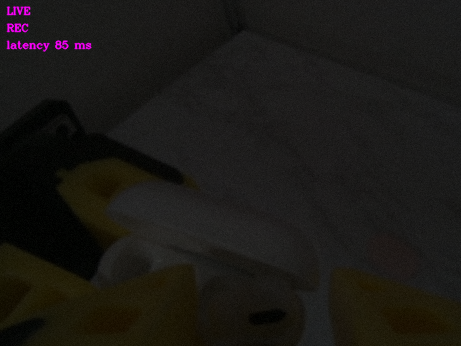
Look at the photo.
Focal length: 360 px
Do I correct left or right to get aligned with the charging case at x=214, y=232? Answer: left
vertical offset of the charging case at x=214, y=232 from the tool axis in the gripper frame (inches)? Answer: up 0.6 inches
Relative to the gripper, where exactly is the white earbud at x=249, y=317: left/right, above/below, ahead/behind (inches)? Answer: left 0.1 inches, down 0.0 inches and back 0.4 inches
